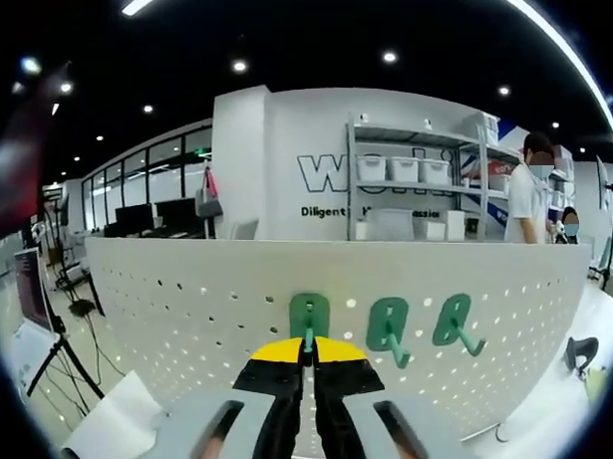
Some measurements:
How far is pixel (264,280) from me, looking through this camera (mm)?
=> 127 mm.
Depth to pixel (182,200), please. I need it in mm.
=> 3009 mm.
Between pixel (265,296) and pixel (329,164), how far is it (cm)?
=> 246.6 cm.
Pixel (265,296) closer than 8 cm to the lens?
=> No.
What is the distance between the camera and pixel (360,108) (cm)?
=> 228.0 cm.
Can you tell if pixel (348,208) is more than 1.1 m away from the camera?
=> Yes.
